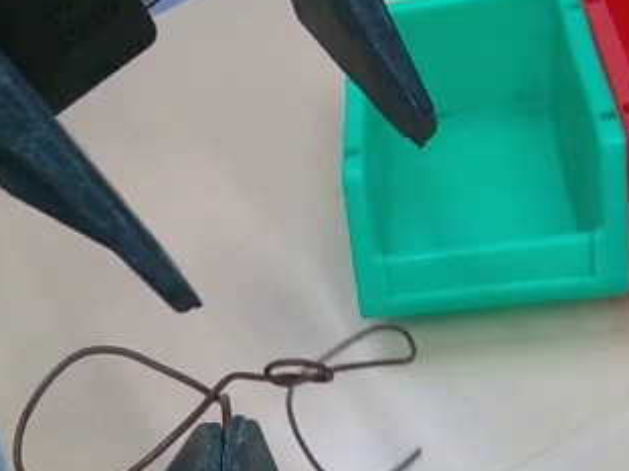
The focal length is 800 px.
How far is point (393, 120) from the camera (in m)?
0.183
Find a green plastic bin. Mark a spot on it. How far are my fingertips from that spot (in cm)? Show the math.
Where the fingertips would meet: at (228, 440), depth ≈ 14.9 cm
Green plastic bin: at (498, 215), depth ≈ 42.6 cm
Ahead = object depth - fingertip depth = 42.6 - 14.9 = 27.7 cm
Right of the fingertips ≈ 13.4 cm
Down from the fingertips ≈ -8.4 cm
Total distance = √(ahead² + right² + down²) = √(27.7² + 13.4² + (-8.4)²) = 31.9 cm
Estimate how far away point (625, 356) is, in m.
0.358
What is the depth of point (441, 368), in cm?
38.1
